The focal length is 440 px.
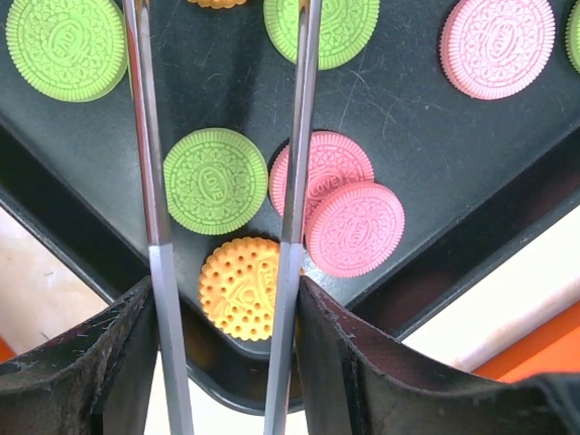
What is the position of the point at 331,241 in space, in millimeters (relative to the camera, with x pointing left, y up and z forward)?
(-17, -10, 190)

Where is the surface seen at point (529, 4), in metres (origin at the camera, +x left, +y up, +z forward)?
(-0.093, 0.084, 0.184)

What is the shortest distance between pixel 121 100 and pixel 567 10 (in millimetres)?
187

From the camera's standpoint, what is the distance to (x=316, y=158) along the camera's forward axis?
0.186 metres

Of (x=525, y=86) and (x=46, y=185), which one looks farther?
(x=525, y=86)

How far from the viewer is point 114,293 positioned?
169mm

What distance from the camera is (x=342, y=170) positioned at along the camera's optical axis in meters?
0.189

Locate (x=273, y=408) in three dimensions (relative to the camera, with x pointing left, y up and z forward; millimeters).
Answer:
(5, -58, 132)

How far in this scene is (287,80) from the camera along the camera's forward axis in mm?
182

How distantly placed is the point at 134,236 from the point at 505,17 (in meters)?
0.177

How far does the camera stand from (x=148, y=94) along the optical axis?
0.410 ft

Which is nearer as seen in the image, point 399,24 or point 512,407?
point 512,407

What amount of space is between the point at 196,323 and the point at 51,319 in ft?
0.222

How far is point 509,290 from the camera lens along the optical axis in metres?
0.229

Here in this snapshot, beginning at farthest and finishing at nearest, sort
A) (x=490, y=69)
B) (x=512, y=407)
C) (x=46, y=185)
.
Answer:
(x=490, y=69) → (x=46, y=185) → (x=512, y=407)

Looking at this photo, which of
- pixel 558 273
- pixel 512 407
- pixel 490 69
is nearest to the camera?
pixel 512 407

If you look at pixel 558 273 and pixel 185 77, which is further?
pixel 558 273

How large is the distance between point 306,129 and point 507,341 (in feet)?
0.575

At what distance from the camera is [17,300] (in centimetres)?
18.6

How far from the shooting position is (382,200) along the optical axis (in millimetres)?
189

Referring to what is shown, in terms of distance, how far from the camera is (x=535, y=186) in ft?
0.667

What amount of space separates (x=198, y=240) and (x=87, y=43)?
9.1 centimetres

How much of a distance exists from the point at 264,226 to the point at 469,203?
9.6 cm
